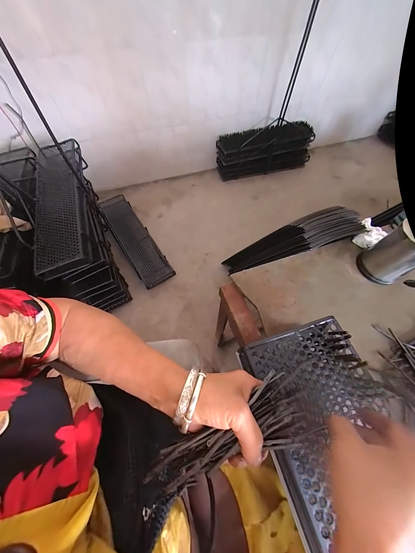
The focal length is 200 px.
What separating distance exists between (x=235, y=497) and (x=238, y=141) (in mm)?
1249

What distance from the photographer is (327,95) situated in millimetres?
1041

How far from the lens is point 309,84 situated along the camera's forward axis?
97.0cm

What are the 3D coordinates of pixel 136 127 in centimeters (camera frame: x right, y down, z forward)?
(-37.0, -78.0, 103.1)

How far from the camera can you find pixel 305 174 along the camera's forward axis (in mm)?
1106

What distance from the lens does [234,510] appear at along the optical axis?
0.850ft

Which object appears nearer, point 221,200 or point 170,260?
point 170,260

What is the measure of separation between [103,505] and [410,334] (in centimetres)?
49.9

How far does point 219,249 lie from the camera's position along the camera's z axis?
1.06 metres

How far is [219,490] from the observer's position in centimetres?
27.1

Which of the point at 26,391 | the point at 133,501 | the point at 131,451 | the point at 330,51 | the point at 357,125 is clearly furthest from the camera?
the point at 357,125

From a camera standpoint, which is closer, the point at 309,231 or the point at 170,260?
the point at 309,231

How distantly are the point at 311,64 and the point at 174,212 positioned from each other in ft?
2.96

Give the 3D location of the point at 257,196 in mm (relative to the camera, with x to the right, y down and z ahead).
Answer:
(286, -457, 1125)

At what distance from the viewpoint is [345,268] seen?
414mm

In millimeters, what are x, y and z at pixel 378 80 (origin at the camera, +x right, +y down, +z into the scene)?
(843, -966, 973)

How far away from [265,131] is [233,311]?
1.01 m

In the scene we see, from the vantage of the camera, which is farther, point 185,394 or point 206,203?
point 206,203

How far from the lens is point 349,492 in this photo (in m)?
0.15

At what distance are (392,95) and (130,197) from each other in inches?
61.89

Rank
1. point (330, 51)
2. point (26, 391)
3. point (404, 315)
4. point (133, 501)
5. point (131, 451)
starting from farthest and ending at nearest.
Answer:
point (330, 51)
point (404, 315)
point (131, 451)
point (133, 501)
point (26, 391)

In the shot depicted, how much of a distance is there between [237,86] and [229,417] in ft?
3.98

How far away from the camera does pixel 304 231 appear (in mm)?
418
